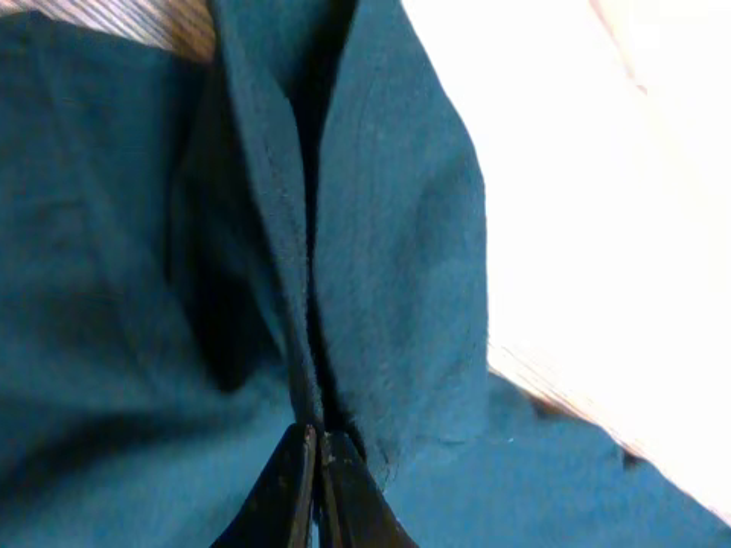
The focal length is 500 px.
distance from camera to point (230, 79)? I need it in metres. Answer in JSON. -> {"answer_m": 0.145}
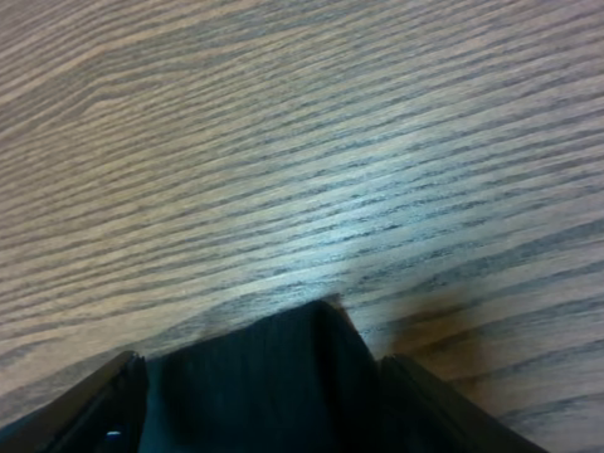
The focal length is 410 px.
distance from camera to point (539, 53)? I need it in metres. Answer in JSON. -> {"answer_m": 0.119}
